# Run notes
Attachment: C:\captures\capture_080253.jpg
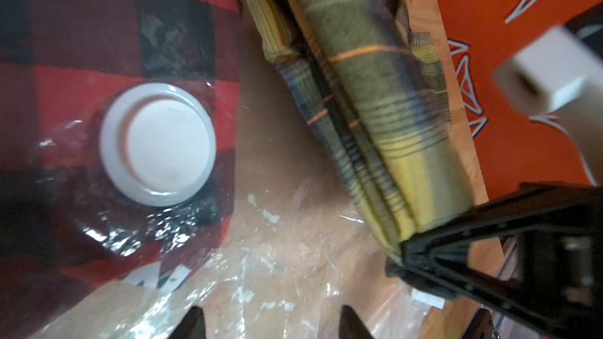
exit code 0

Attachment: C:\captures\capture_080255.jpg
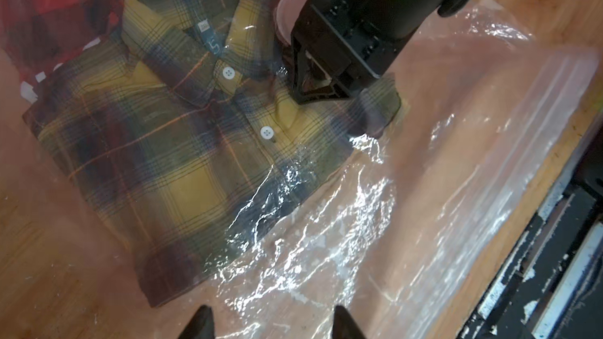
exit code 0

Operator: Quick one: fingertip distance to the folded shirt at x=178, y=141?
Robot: Around 0.185 m, I'd say.
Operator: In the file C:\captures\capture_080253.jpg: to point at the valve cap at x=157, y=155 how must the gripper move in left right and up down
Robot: Approximately 0.050 m left and 0.037 m up.
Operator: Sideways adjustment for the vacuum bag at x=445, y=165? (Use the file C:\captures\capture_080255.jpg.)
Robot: About 0.181 m right.
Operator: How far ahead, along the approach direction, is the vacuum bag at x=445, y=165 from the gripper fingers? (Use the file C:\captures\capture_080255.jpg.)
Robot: 0.188 m in the pointing direction.
